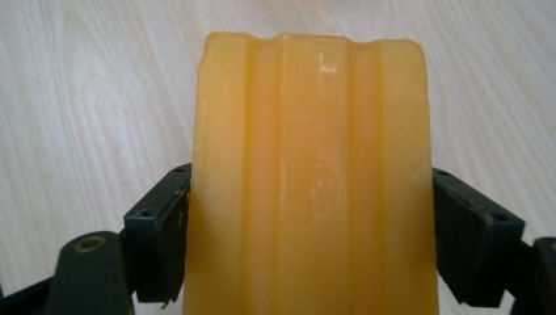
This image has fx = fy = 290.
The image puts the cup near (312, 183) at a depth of 7.7 cm.
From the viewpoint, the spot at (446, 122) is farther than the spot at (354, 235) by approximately 10.3 cm.
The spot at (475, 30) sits 19.2 cm from the camera.
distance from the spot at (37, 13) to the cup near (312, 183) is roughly 19.2 cm
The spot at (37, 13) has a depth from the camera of 16.3 cm.
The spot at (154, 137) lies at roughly 15.9 cm from the camera.
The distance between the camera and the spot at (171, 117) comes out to 16.2 cm.
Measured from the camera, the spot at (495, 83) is 18.8 cm away.
